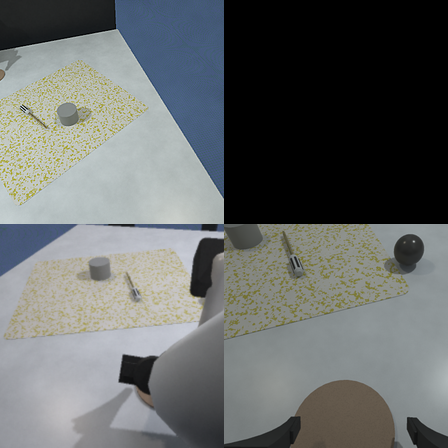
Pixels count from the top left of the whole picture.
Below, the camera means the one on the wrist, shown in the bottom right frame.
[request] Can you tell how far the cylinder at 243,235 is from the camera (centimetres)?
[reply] 35.6 centimetres
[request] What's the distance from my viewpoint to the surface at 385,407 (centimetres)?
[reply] 18.2 centimetres
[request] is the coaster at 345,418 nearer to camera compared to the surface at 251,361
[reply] yes
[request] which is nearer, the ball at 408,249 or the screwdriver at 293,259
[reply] the ball
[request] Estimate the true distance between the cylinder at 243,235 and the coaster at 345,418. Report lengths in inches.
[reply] 12.9 inches
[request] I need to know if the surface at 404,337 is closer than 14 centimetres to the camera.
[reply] no
